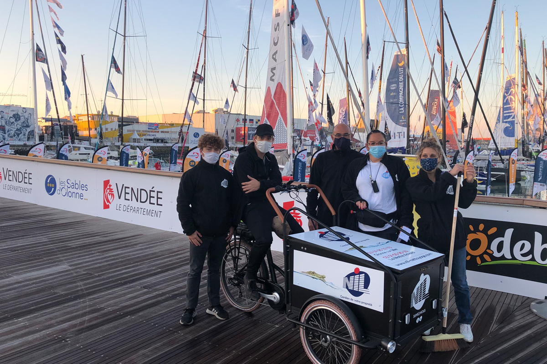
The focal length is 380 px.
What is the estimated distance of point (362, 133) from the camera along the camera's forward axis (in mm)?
32625

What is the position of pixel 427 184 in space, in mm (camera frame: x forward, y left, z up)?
(3129, -1267, -24)

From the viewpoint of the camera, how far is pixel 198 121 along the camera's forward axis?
69.4 metres

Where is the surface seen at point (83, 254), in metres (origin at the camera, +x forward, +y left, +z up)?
(5.86, 2.93, -1.11)

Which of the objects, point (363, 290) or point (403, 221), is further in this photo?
point (403, 221)

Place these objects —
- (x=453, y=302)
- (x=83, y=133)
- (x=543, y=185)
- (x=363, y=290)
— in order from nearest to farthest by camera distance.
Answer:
1. (x=363, y=290)
2. (x=453, y=302)
3. (x=543, y=185)
4. (x=83, y=133)

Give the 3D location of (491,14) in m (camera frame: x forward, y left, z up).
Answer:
(13.09, -7.47, 5.75)

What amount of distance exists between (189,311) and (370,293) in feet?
6.20

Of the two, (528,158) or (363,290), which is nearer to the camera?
(363,290)

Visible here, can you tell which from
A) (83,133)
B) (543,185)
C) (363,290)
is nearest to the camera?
(363,290)

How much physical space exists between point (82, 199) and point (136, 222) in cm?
201

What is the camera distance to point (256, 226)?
11.0 feet

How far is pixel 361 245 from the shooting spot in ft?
8.79

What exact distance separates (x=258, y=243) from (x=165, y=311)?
4.44 feet

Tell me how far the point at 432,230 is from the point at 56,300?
3851 millimetres

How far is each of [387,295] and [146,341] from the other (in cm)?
209

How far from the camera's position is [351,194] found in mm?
3342

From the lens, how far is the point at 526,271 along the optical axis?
427 centimetres

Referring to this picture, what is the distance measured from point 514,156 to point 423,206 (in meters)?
9.13

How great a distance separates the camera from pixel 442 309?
280 centimetres

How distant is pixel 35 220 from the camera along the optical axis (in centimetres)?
825

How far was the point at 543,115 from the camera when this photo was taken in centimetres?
2859
